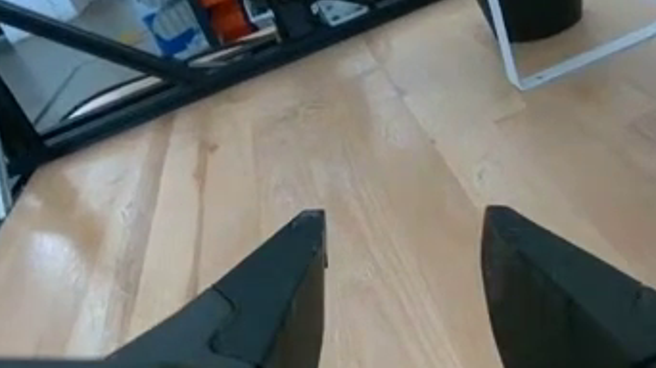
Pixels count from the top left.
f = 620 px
* **relative depth the surface at x=146, y=27 wrt the surface at x=302, y=227 (cm):** 309.0
* **spatial distance the surface at x=146, y=27 to the surface at x=231, y=200 (cm):** 293.4
* **lens-to-surface at x=645, y=217 distance (cm):** 32.3
* **camera distance difference the surface at x=162, y=261 vs the surface at x=426, y=236 (cm):** 9.2
* **deeper of the surface at x=45, y=2 and the surface at x=231, y=200:** surface at x=45, y=2
